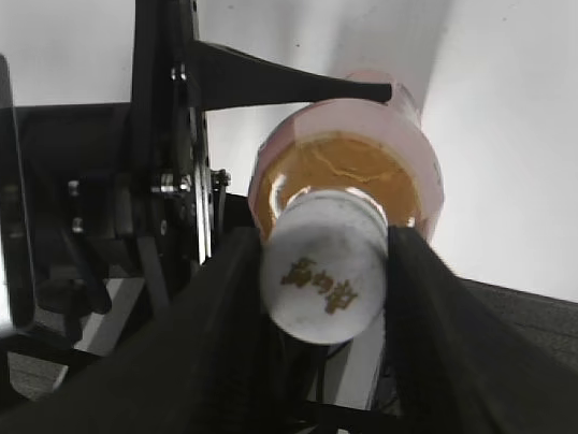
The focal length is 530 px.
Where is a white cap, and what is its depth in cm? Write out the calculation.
Location: (326, 248)
Edges: (321, 343), (325, 190)
Span in pixels = sqrt((325 - 321)^2 + (343 - 190)^2) = 153 px
Physical span: about 3.4 cm
Depth = focal length * physical span / span in pixels = 530 * 3.4 / 153 = 11.8 cm
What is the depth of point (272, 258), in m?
0.115
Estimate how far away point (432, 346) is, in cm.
7.6
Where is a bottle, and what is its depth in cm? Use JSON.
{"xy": [347, 170], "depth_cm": 14.8}
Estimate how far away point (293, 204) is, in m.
0.125
